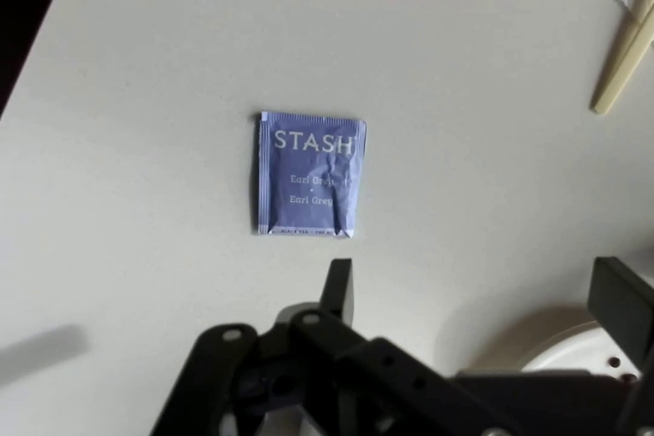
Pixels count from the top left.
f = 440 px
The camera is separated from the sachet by 0.281 m.
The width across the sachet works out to 0.065 m.
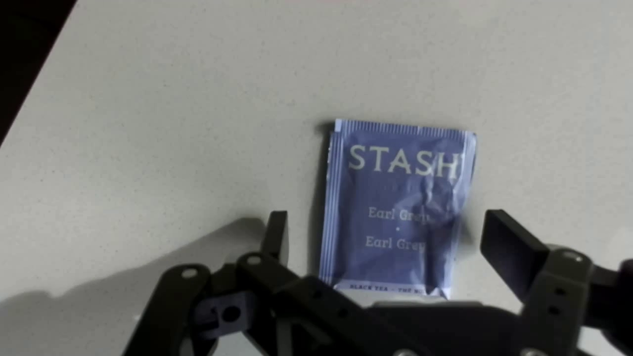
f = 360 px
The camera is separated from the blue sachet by 0.161 m.
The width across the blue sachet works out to 0.061 m.
